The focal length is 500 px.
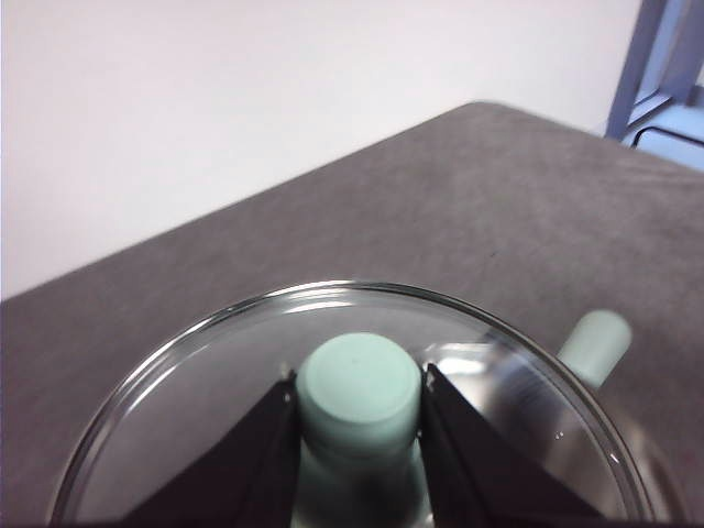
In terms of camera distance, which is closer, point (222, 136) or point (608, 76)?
point (222, 136)

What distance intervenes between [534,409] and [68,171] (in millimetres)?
484

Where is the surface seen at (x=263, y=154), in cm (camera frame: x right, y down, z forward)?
(-12.3, -14.0, 63.7)

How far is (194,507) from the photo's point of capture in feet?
0.229

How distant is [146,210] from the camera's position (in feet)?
1.846

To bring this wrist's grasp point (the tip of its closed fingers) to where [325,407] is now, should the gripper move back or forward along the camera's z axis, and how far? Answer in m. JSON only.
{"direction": "back", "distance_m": 0.017}

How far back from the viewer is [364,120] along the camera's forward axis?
2.406ft

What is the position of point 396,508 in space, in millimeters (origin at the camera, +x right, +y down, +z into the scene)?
(8, 57, 117)

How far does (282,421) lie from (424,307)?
0.105 m

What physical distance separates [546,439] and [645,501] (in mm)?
32

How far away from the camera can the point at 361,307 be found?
0.625ft

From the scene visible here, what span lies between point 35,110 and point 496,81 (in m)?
0.743

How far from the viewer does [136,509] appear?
71 millimetres

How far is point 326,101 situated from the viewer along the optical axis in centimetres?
66.5

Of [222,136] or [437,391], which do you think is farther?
[222,136]

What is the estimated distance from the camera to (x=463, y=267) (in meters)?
0.539

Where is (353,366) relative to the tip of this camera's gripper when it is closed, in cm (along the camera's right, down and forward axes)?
(-0.3, -0.6, -0.9)

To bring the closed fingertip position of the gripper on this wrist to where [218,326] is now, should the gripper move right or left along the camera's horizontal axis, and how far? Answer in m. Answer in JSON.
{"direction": "left", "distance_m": 0.052}

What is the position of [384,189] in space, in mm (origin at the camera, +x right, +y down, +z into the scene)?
(32, -99, 662)

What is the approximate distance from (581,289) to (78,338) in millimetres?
488

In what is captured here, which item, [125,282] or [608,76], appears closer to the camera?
[125,282]

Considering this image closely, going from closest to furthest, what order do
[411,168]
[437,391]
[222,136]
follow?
1. [437,391]
2. [222,136]
3. [411,168]

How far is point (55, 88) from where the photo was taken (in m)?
0.441

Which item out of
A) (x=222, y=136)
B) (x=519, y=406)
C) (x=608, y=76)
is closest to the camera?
(x=519, y=406)

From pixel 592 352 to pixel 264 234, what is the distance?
1.277ft

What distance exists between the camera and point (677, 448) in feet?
1.238

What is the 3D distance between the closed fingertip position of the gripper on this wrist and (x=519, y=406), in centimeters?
7.0
